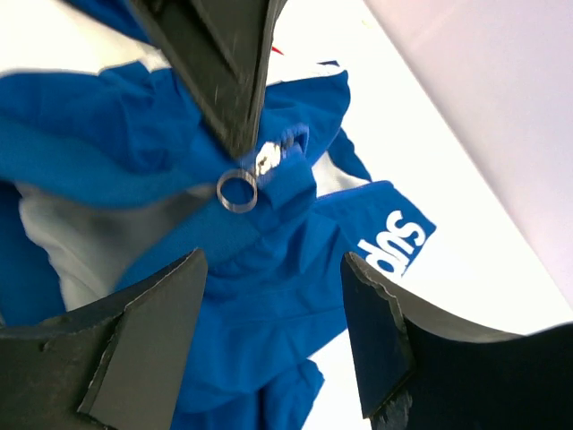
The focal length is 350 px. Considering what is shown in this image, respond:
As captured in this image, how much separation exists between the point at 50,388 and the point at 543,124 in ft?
2.457

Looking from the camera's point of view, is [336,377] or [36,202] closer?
[36,202]

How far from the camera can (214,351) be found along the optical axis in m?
0.230

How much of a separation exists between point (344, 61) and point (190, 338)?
1.900 ft

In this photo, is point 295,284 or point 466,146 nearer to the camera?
point 295,284

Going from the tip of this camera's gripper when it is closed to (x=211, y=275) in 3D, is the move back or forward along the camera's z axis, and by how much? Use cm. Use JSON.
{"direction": "forward", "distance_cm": 7.3}

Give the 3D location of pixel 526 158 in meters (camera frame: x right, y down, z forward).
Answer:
(0.437, -0.113, 0.631)

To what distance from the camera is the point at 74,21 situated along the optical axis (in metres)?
0.345

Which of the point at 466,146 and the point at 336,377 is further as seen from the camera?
the point at 466,146

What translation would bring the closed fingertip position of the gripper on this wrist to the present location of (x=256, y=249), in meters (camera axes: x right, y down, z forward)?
(-0.012, 0.001, 0.067)

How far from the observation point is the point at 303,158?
19.0 cm

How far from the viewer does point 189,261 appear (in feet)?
0.417

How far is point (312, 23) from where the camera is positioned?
59.6 cm

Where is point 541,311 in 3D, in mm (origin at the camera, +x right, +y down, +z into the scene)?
(431, 154, 587)

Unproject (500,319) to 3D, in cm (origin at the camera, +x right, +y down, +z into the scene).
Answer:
(31.5, 14.6, 51.3)

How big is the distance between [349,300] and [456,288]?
0.421 meters

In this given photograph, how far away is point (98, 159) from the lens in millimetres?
208

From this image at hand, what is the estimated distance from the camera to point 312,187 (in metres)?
0.192

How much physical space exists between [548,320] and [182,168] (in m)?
0.671

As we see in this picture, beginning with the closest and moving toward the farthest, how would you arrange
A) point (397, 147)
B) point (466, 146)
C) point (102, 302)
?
point (102, 302)
point (397, 147)
point (466, 146)

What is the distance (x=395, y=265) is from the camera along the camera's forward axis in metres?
0.343

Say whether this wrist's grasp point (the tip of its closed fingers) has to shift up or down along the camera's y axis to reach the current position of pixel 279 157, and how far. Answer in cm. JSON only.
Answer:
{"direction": "up", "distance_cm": 4.9}

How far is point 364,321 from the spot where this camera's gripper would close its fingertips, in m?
0.054

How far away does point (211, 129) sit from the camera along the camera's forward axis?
17.0cm

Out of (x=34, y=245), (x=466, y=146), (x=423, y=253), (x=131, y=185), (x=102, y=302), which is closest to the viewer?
(x=102, y=302)

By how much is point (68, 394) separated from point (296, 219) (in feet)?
0.542

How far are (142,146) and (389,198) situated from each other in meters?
0.260
